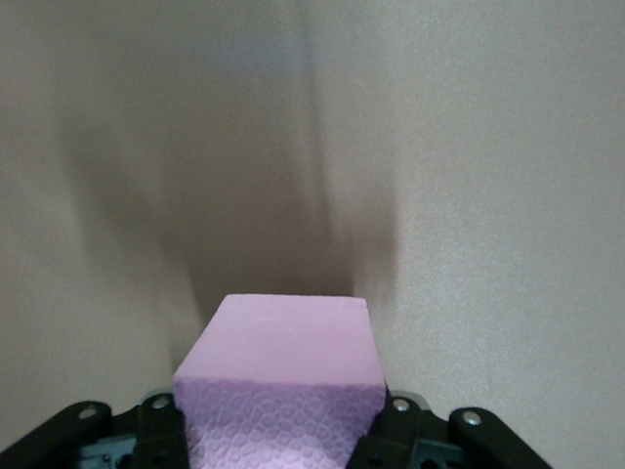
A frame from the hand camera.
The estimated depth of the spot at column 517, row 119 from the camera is 15cm.
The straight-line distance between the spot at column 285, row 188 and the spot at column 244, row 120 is 3cm.
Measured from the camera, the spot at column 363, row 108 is 16cm away.
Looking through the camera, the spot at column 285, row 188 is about 17cm away.
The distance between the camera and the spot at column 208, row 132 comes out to 17cm.
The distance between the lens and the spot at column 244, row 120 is 16cm.
